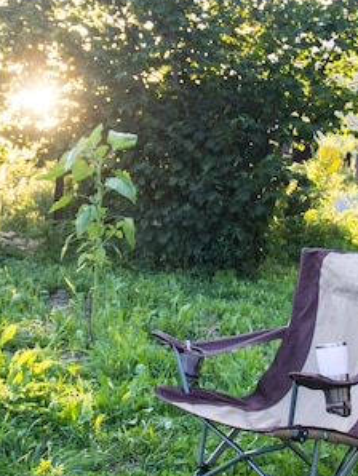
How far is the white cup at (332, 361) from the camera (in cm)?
271.1
